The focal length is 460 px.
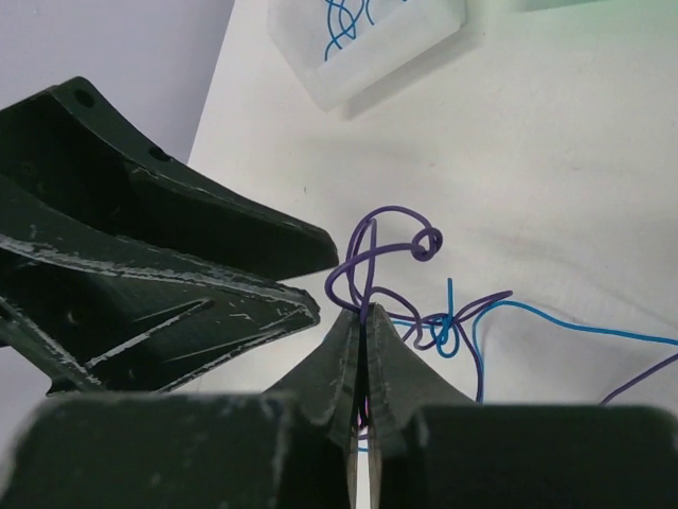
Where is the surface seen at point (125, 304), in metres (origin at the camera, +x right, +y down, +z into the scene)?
(-0.071, 0.017, 0.158)

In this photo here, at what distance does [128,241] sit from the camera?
14.7cm

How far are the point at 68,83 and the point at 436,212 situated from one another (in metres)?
0.189

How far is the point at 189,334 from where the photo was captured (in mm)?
163

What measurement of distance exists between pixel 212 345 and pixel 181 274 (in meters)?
0.033

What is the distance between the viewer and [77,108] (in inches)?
6.72

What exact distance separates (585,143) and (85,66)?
0.578 m

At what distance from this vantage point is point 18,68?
0.533m

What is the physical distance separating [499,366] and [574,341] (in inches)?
1.54

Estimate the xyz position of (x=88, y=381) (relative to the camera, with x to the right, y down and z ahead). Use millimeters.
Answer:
(-84, 43, 158)

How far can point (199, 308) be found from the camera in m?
0.155

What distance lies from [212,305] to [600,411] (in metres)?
0.138

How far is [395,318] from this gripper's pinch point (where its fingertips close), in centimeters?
13.0

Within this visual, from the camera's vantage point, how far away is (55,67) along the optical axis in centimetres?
55.1

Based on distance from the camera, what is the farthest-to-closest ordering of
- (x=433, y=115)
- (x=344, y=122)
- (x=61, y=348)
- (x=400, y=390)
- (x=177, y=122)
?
(x=177, y=122) > (x=344, y=122) > (x=433, y=115) > (x=61, y=348) > (x=400, y=390)

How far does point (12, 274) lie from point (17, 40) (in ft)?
1.704

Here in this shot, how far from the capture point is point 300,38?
0.323 m

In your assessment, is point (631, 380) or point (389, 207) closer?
point (631, 380)

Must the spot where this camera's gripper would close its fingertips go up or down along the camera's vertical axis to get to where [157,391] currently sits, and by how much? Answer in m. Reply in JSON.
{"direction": "down", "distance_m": 0.030}

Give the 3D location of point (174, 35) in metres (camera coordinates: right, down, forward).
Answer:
(-0.214, -0.286, 0.612)

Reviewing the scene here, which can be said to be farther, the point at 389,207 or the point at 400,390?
the point at 389,207

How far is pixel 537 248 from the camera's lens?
0.216 meters

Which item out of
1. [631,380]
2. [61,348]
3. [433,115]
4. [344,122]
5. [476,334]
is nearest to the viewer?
[61,348]

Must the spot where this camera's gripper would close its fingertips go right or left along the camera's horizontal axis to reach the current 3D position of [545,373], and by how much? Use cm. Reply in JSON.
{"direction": "right", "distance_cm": 8.5}

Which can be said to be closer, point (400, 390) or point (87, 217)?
point (400, 390)

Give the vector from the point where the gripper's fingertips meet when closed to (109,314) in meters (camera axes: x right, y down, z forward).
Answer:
(-0.087, 0.001, 0.013)

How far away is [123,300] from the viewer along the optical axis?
15.7cm
